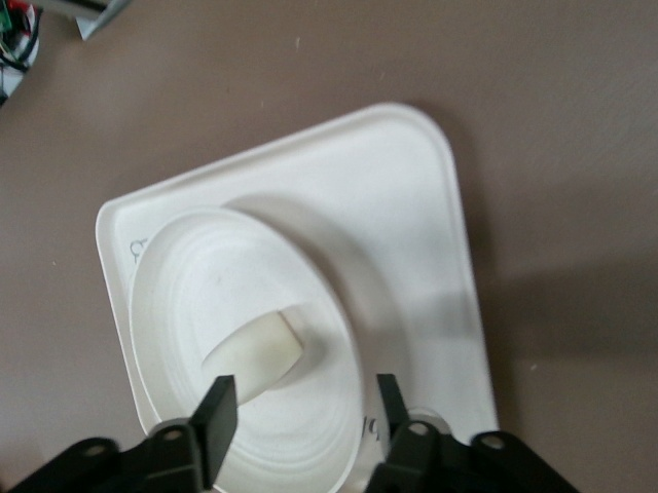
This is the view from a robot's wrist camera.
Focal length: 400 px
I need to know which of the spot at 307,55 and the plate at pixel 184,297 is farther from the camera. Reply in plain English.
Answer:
The plate at pixel 184,297 is deeper.
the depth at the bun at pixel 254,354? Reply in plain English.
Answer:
250 mm or so.
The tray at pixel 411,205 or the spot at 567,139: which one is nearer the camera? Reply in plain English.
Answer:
The spot at 567,139, I think.
